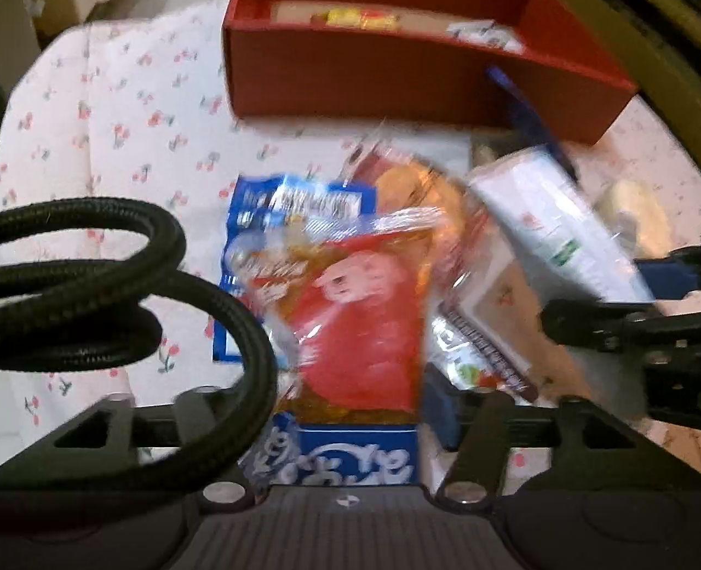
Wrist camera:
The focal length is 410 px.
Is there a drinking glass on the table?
No, none is visible.
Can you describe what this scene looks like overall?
A pile of colorful packets lies on a pale cloth with a small red and green print, with an open red box behind it. Black gripper parts and a coiled black cable fill much of the foreground, and another black gripper on the right is beside a pale packet.
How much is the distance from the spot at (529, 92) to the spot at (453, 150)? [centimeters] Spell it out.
seven centimetres
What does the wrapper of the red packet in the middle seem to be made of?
Shiny, partly clear plastic
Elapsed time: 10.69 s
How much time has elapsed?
The elapsed time is 10.69 s.
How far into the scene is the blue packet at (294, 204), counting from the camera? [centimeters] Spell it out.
eighteen centimetres
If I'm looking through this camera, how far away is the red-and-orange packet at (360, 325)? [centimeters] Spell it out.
thirteen centimetres
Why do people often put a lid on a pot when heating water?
A lid keeps heat in, so the water boils sooner.
